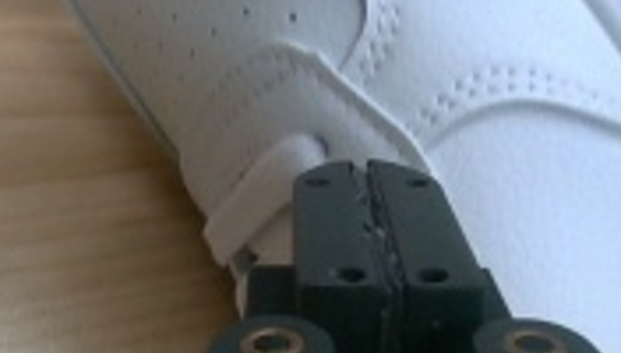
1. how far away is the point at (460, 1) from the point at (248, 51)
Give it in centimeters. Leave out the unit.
3.7
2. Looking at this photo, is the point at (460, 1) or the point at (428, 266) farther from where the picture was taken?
point at (460, 1)
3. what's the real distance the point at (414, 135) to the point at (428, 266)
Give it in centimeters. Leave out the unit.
3.5
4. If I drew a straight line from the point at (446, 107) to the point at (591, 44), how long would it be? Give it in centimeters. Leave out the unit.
3.7
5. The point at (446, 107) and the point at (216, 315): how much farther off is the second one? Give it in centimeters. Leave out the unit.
5.6
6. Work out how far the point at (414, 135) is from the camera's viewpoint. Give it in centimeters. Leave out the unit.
11.8
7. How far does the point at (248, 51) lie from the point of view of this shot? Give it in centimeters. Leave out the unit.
13.0
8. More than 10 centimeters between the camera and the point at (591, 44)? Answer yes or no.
yes
